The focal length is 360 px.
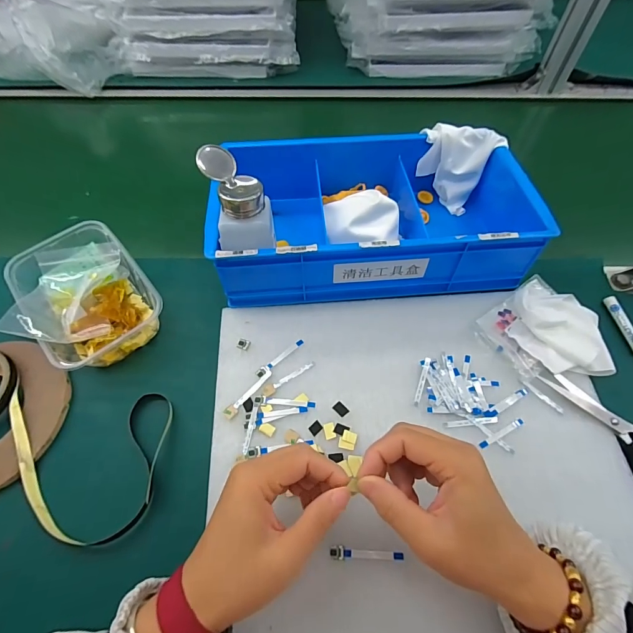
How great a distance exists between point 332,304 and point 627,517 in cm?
32.5

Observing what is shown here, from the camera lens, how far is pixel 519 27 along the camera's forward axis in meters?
0.622

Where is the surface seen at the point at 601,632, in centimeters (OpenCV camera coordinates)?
(15.9, 17.6, 19.4)

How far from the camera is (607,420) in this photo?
338mm

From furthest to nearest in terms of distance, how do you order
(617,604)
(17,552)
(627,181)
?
1. (627,181)
2. (17,552)
3. (617,604)

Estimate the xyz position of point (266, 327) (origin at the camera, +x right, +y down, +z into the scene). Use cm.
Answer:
(-5.5, 1.3, 39.8)

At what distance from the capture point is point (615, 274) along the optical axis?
0.438m

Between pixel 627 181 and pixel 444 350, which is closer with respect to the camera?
pixel 444 350

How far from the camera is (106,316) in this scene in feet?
1.236

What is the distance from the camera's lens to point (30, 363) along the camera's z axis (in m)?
0.386

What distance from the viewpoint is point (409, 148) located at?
1.548ft

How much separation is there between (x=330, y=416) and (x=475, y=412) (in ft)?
0.461

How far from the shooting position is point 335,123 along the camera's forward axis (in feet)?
2.477

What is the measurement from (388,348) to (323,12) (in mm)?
746

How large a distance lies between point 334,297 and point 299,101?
0.524 meters

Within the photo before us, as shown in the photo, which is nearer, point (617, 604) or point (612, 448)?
point (617, 604)

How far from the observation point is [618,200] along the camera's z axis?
57.8 centimetres

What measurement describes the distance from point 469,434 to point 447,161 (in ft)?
1.126

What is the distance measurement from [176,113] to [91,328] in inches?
20.97

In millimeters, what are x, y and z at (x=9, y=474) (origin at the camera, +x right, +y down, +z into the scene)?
(-279, 144, 328)

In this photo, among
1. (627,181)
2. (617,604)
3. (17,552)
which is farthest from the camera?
(627,181)

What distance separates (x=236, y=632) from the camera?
10.26 inches

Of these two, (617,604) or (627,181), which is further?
(627,181)
